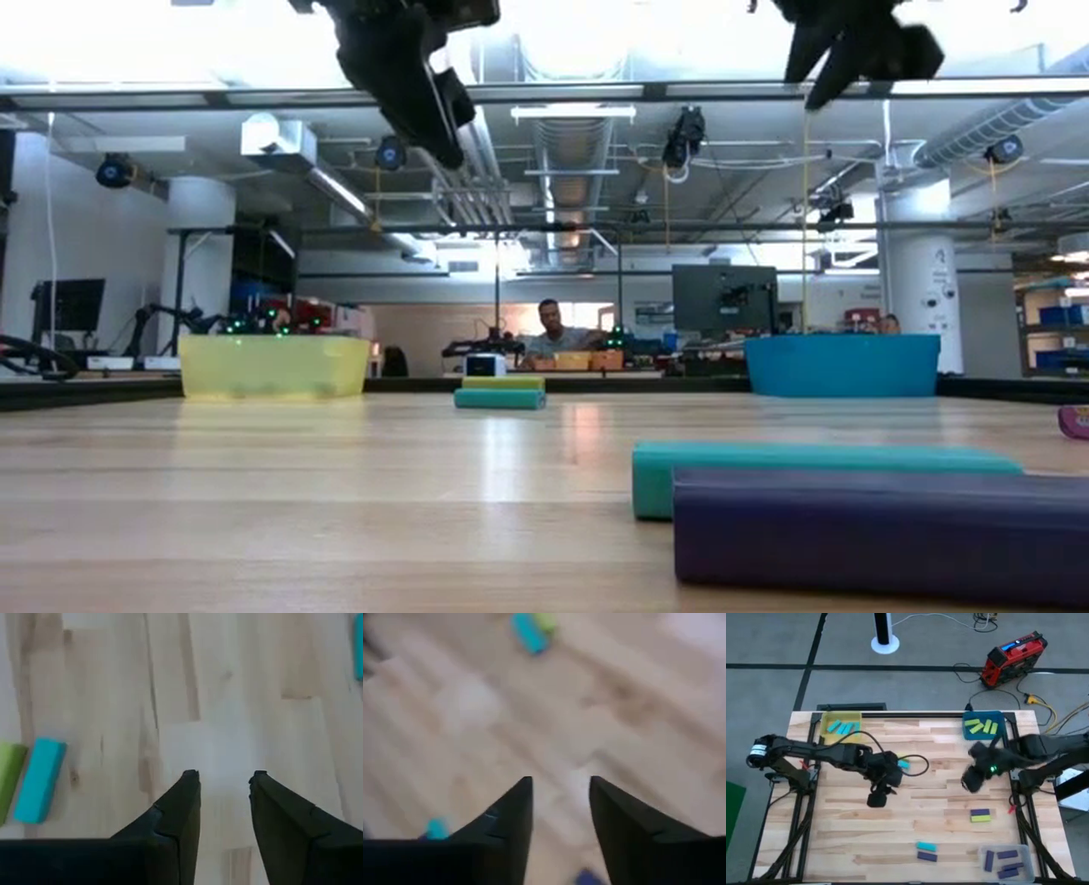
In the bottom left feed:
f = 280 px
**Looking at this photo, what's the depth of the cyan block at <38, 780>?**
244 mm from the camera.

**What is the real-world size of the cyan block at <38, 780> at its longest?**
My estimate is 75 mm.

